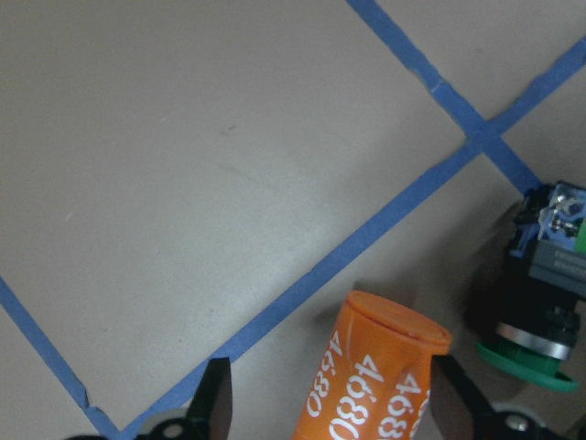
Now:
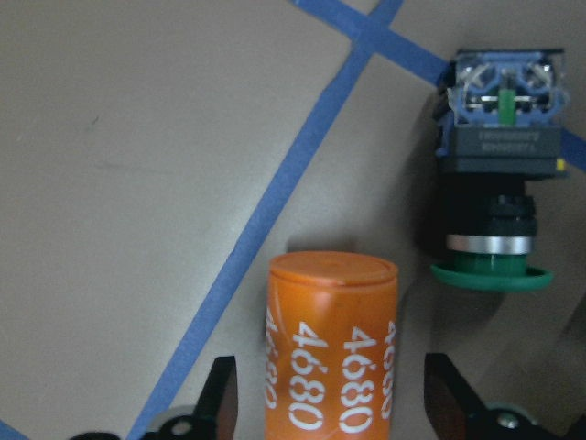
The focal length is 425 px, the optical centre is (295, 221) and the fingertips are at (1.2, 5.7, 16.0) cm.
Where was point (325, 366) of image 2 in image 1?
[375, 397]
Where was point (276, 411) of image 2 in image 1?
[317, 420]
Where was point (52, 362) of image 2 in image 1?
[119, 313]
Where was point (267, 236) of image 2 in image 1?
[342, 270]
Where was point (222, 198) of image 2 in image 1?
[315, 226]
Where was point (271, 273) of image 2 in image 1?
[347, 304]
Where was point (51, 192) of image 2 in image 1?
[173, 173]
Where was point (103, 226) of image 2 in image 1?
[206, 216]
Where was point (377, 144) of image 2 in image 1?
[459, 226]
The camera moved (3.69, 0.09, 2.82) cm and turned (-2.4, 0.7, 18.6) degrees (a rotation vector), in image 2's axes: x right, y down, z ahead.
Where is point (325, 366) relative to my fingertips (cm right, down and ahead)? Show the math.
Match in image 1: (375, 397)
Lens distortion: small
Without the rotation = (375, 397) rotated by (2.4, -0.7, -18.6) degrees = (417, 343)
Shift in x = 417 - 325 = 92 px
Pixels from centre = 417 - 295 = 122 px
Depth = (focal length · move right - pixels from centre · move ahead) / shift = (425 · 3.69 - 122 · 2.82) / 92 = (1568.25 - 344.04) / 92 = 1224.21 / 92 = 13.3 cm
Right of the camera = (x - centre x) · depth / focal length = (325 - 295) · 13.3 / 425 = 0.9 cm
Down from the camera = (y - centre y) · depth / focal length = (366 - 221) · 13.3 / 425 = 4.5 cm
From the fingertips = (right, down, depth) - fingertips = (0.9, 4.5, 13.3) - (1.2, 5.7, 16.0) = (-0.3, -1.2, -2.7) cm
If I closed now, would that point be between the fingertips? maybe
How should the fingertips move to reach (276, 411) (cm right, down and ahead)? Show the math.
Match in image 1: (317, 420)
Lens distortion: small
Without the rotation = (317, 420) rotated by (2.4, -0.7, -18.6) degrees = (370, 383)
Shift in x = 370 - 276 = 94 px
Pixels from centre = 370 - 295 = 75 px
Depth = (focal length · move right - pixels from centre · move ahead) / shift = (425 · 3.69 - 75 · 2.82) / 94 = (1568.25 - 211.5) / 94 = 1356.75 / 94 = 14.4 cm
Right of the camera = (x - centre x) · depth / focal length = (276 - 295) · 14.4 / 425 = -0.6 cm
Down from the camera = (y - centre y) · depth / focal length = (411 - 221) · 14.4 / 425 = 6.4 cm
From the fingertips = (right, down, depth) - fingertips = (-0.6, 6.4, 14.4) - (1.2, 5.7, 16.0) = (-1.8, 0.7, -1.6) cm
If I closed now, would that point be between the fingertips? yes
